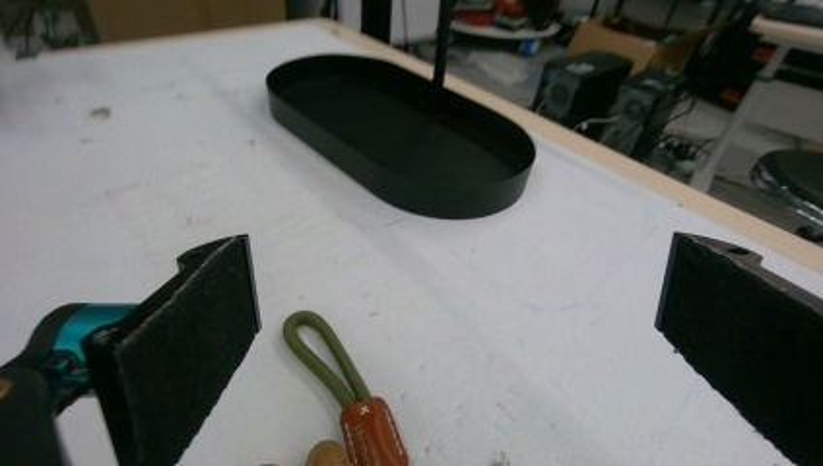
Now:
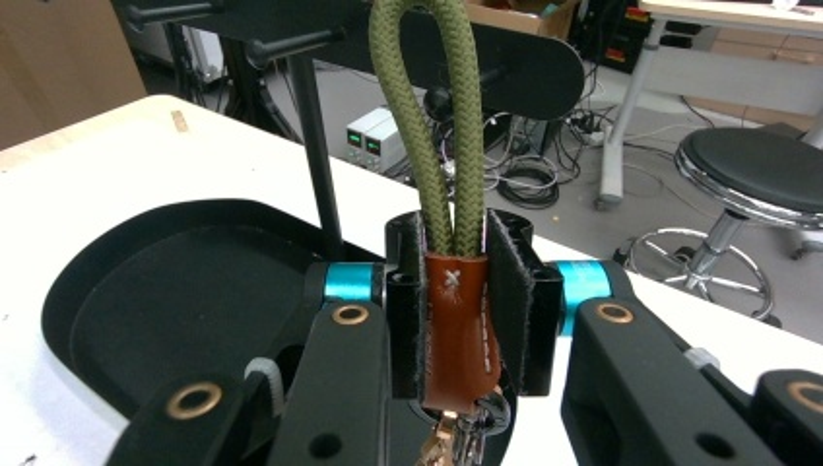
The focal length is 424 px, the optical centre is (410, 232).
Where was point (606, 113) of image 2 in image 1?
[703, 144]
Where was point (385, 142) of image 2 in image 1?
hidden
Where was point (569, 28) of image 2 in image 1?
[687, 62]
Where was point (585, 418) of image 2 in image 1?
on the gripper
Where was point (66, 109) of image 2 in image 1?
hidden
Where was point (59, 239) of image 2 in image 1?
[262, 70]
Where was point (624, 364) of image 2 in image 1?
on the gripper
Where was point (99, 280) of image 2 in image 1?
[287, 87]
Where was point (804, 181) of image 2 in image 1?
out of view
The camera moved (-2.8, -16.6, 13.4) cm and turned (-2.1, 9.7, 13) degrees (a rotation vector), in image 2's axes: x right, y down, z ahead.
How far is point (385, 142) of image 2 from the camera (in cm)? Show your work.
In image 1: hidden, so can't triangulate
Depth ≈ 142.5 cm
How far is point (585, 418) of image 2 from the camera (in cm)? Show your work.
In image 1: it moves with the camera, so can't triangulate
Depth ≈ 6.6 cm
